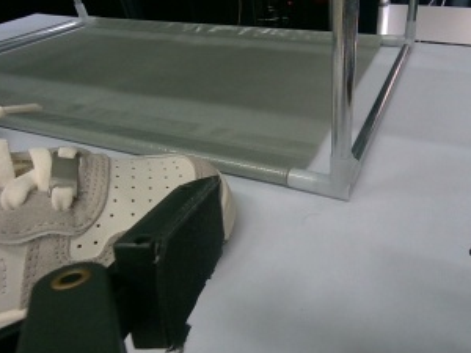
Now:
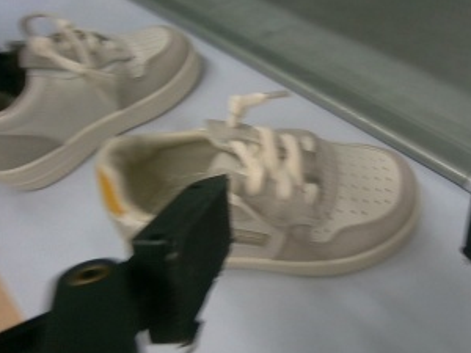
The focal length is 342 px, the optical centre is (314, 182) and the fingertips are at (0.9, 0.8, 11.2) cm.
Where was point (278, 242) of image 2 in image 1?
[18, 274]
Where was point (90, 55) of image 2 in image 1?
out of view
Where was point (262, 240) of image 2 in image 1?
out of view
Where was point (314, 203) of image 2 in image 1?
[68, 208]
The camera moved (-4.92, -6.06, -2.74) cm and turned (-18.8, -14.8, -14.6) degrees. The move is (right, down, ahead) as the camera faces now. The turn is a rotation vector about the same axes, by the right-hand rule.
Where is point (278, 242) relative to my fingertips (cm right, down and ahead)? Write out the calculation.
Match in image 1: (18, 274)
Lens distortion: small
With the camera's turn undone = (18, 274) rotated by (18.8, 14.8, 14.6) degrees = (148, 100)
Shift in y = 100 - 242 = -142 px
Pixels from centre = 100 - 182 = -82 px
Depth = (focal length × move down - pixels from centre × move ahead) / shift = (342 × (-6.06) - (-82) × (-2.74)) / (-142) = (-2072.52 - 224.68) / (-142) = -2297.2 / (-142) = 16.2 cm
Right of the camera = (x - centre x) × depth / focal length = (278 - 314) × 16.2 / 342 = -1.7 cm
Down from the camera = (y - centre y) × depth / focal length = (242 - 182) × 16.2 / 342 = 2.8 cm
Offset = (right, down, depth) - fingertips = (-1.7, 2.8, 16.2) - (0.9, 0.8, 11.2) = (-2.6, 2.0, 5.0) cm
Would closing now pinch that exact spot? no
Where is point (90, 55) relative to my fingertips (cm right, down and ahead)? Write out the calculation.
Match in image 1: out of view, so can't triangulate
Depth by eye ≈ 20.7 cm
Right of the camera ≈ -13.7 cm
Down from the camera ≈ -7.8 cm
Offset = (right, down, depth) - fingertips = (-13.7, -7.8, 20.7) - (0.9, 0.8, 11.2) = (-14.6, -8.6, 9.5) cm
Would closing now pinch that exact spot? no
